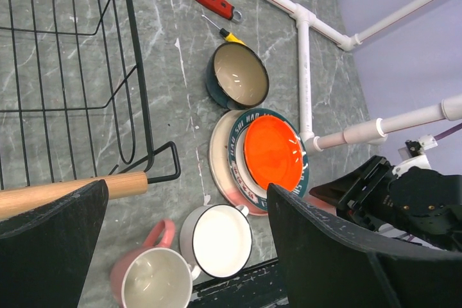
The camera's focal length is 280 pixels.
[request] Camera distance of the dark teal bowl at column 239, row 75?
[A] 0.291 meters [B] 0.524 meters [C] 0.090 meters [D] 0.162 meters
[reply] B
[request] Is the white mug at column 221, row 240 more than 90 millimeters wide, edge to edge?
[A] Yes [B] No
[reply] A
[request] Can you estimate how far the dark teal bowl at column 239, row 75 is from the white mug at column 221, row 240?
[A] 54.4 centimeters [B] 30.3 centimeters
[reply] B
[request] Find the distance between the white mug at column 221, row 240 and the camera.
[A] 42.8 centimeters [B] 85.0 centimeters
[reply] A
